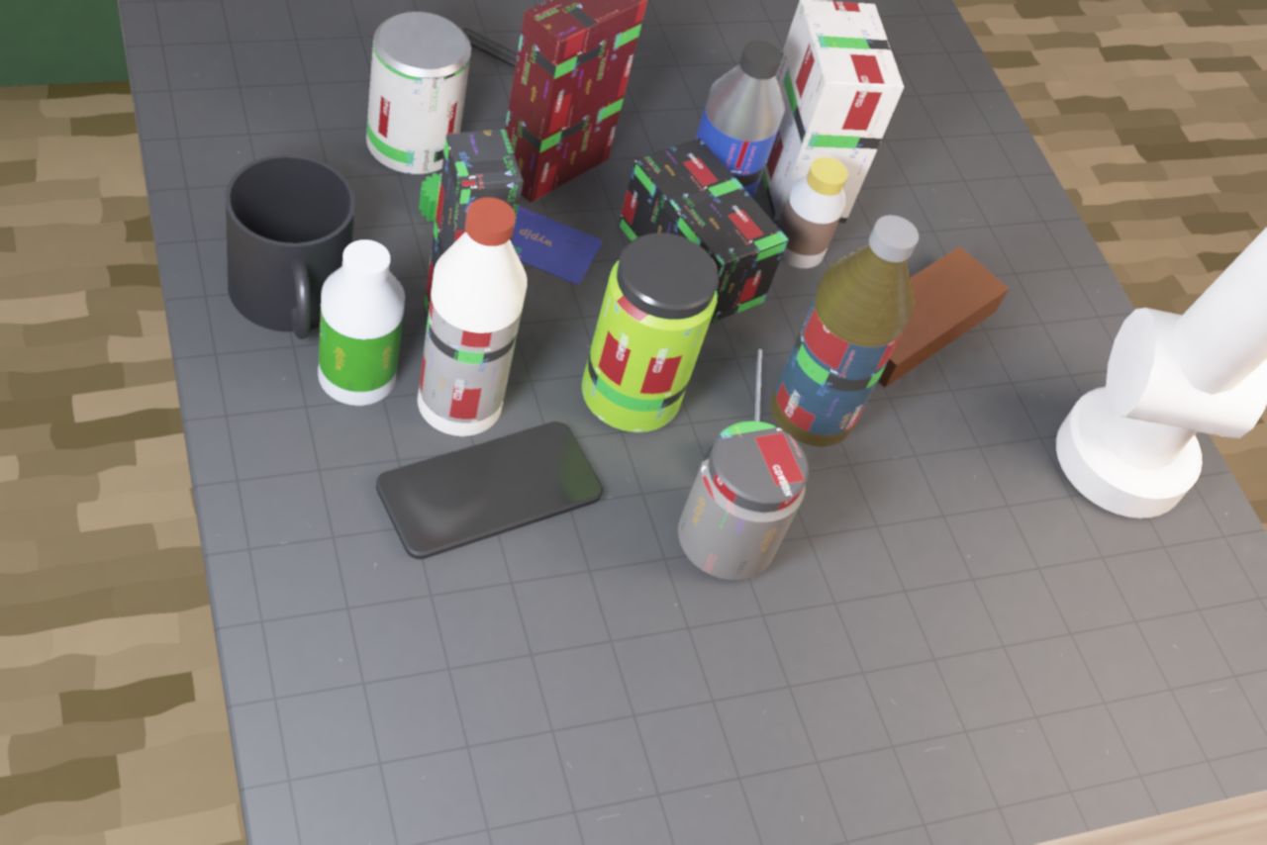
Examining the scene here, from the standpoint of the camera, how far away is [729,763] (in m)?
1.00

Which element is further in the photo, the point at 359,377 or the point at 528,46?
the point at 528,46

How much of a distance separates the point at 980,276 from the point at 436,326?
477mm

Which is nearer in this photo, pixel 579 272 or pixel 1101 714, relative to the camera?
pixel 1101 714

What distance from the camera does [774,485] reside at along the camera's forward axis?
3.310ft

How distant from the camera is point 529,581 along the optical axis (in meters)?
1.05

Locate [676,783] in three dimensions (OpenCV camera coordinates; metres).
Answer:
(0.027, 0.228, 0.981)

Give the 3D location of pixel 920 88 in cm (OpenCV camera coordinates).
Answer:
(26.5, -30.9, 144.1)

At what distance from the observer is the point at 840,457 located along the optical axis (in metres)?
1.16

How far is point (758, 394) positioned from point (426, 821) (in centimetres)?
42.0

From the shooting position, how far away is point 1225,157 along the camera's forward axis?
101.90 inches

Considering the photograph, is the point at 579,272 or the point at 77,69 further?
the point at 77,69

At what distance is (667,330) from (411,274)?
24.8cm

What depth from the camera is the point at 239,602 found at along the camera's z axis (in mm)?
998

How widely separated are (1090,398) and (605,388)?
38.3cm

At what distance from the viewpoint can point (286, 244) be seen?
1062 millimetres

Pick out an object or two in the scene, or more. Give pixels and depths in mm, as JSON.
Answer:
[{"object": "box", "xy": [831, 96], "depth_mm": 1192}]

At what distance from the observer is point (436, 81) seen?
117.3 cm
